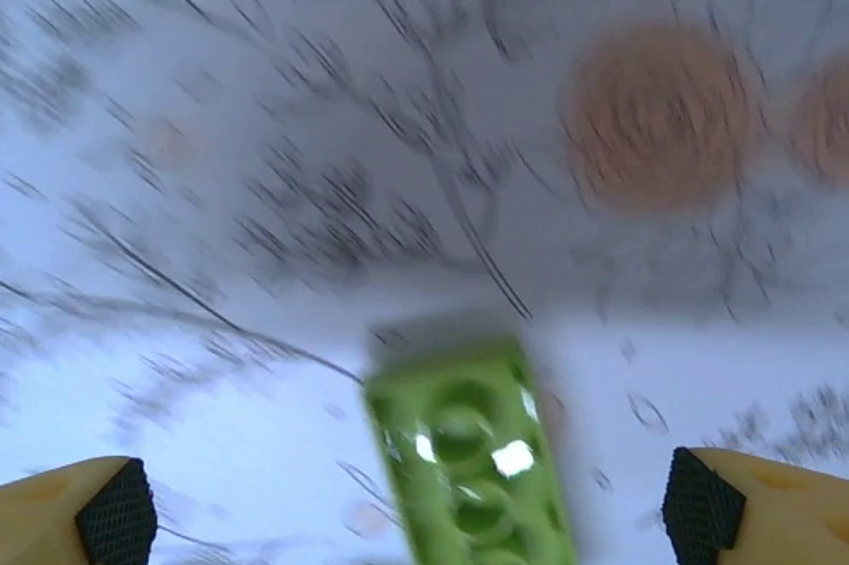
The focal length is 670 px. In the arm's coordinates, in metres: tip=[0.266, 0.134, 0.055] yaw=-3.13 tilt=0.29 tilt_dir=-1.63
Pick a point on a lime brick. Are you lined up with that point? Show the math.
Lime brick: at (480, 495)
Spot straight below the gripper: (402, 386)
Gap right in the picture ~ 0.016 m
Gap up in the picture ~ -0.023 m
Picture right, in the arm's axes = (cos(yaw), sin(yaw)) = (cos(-3.13), sin(-3.13)) = (-1.000, -0.012)
Picture up, in the arm's axes = (-sin(yaw), cos(yaw)) = (0.012, -1.000)
Move = gap right * picture right + gap up * picture up = 0.016 * (-1.000, -0.012) + (-0.023) * (0.012, -1.000) = (-0.016, 0.023) m
Target = tip + move = (0.266, 0.134) + (-0.016, 0.023) = (0.250, 0.157) m
Distance to move = sqrt((-0.016)**2 + 0.023**2) = 0.028 m
Lined up (within 0.02 m)? 0.028 >= 0.02, so no
